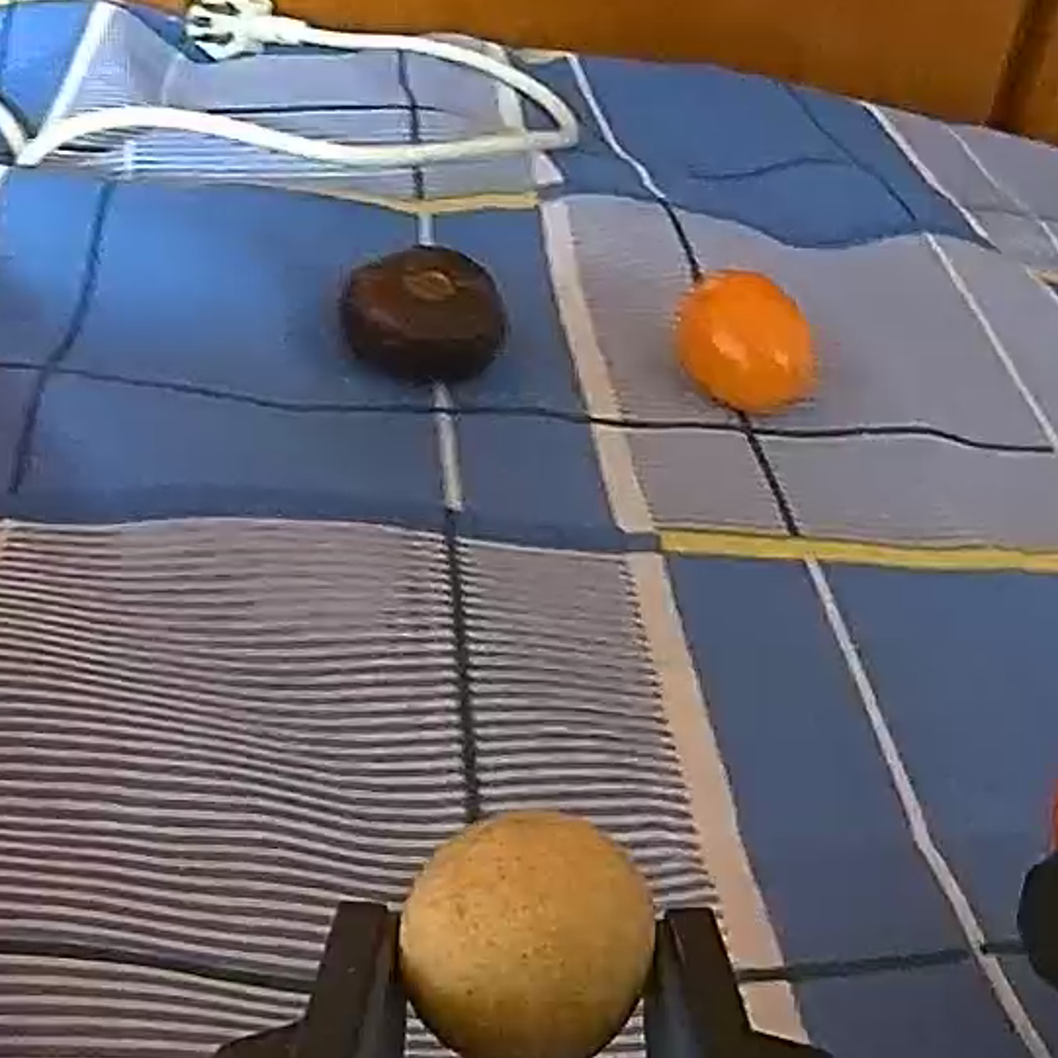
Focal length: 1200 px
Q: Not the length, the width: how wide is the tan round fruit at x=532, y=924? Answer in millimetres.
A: 24 millimetres
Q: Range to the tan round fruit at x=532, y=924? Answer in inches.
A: 4 inches
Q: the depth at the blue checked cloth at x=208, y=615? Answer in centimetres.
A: 22 centimetres
